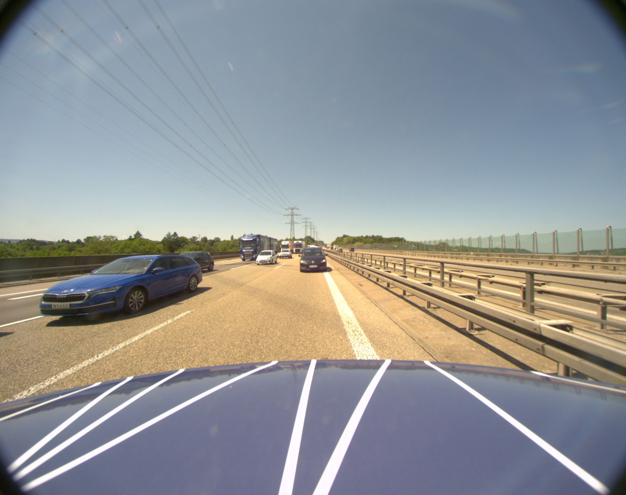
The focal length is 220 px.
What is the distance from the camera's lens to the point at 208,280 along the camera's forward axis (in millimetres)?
12679

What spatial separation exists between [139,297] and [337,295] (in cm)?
571

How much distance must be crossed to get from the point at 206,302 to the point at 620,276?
25473 mm

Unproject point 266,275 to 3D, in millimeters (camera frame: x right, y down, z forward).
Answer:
(-2981, 1622, 13816)

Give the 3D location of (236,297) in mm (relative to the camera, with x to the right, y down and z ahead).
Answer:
(-2760, 1682, 7812)

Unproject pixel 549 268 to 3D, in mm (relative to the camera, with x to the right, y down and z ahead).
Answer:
(21988, 1760, 20537)

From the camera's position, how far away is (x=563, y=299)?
439 cm

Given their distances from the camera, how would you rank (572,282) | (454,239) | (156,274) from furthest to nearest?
(454,239) > (572,282) > (156,274)

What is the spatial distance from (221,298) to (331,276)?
6588 millimetres

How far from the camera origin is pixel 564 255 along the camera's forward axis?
21.2 metres

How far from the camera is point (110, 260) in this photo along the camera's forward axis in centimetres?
1787

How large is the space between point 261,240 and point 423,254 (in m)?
33.6

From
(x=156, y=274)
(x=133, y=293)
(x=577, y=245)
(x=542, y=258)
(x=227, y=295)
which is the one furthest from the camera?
(x=542, y=258)

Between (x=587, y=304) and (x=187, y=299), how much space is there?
33.4 ft

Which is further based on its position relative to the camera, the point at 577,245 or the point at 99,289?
the point at 577,245

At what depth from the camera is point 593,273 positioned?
53.9 ft

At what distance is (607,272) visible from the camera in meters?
16.7

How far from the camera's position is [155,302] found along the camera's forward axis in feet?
20.6

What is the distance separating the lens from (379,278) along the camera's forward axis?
24.7 ft

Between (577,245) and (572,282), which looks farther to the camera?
(577,245)

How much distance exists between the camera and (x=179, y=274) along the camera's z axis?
7.46 meters

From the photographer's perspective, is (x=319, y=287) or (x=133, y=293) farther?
(x=319, y=287)

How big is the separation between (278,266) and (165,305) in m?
13.3
